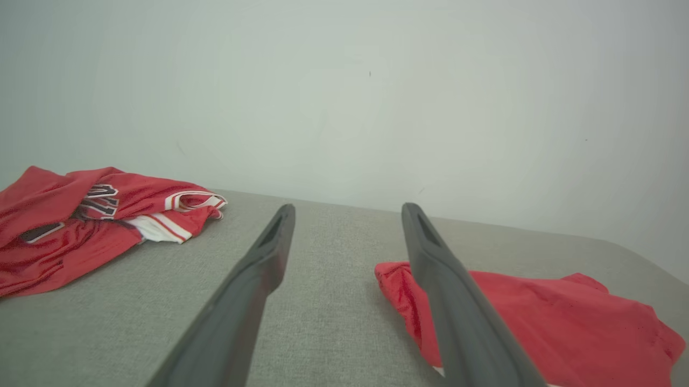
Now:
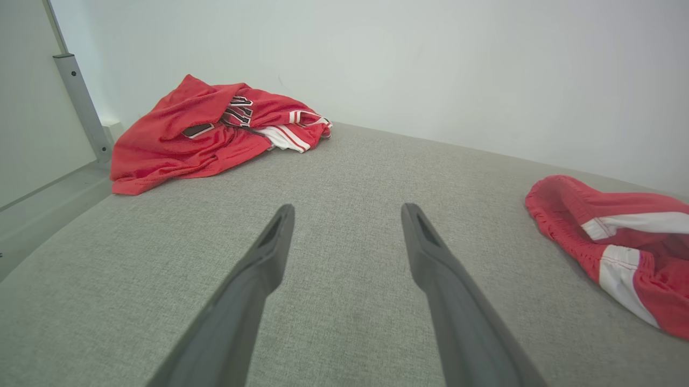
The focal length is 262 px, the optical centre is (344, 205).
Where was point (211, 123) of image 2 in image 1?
[60, 222]
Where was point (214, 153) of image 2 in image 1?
[61, 259]
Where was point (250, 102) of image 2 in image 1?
[114, 191]
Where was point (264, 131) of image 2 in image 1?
[133, 222]
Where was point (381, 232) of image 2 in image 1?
[258, 348]
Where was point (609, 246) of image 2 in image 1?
hidden
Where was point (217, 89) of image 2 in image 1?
[72, 179]
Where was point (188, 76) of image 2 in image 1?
[32, 168]
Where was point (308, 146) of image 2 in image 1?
[189, 235]
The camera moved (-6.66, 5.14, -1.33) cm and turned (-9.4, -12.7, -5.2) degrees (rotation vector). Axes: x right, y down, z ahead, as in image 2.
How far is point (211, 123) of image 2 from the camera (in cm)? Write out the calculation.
In image 1: (60, 222)
Lens distortion: too large to triangulate
Depth by eye: about 33.4 cm
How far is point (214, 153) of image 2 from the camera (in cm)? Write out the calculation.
In image 1: (61, 259)
Lens distortion: too large to triangulate
Depth by eye: about 33.2 cm
